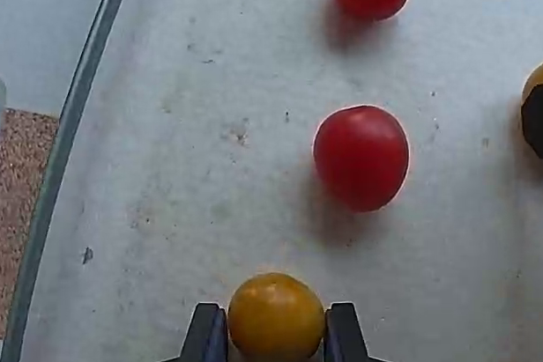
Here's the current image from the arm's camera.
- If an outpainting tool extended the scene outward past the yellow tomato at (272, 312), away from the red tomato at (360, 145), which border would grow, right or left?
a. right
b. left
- b. left
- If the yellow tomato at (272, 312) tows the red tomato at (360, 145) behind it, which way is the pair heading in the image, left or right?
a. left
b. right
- a. left
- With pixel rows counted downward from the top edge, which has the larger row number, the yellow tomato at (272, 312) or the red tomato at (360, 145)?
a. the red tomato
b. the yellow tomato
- b. the yellow tomato
